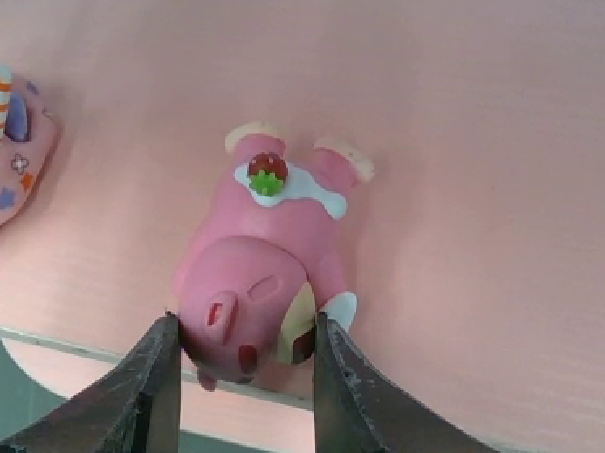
- From the camera, how far is the spot at pixel (219, 88)? Roughly is fine.
- 20 centimeters
- As seen in the photo, which lies farther from the camera: the spot at pixel (280, 379) or the spot at pixel (120, 94)?
- the spot at pixel (120, 94)
- I'd like the distance from the camera to the spot at pixel (26, 199). Roughly is fine.
- 18 centimeters
- For this image, determine the depth of the spot at pixel (445, 148). Roughly is fine.
- 19 centimeters
- Judge whether the spot at pixel (23, 135) lies more than 12 centimeters away from the camera. Reply YES or NO.
- YES
- So is the spot at pixel (110, 194) further from the camera than 30 centimeters, would you say? Reply YES or NO.
- NO
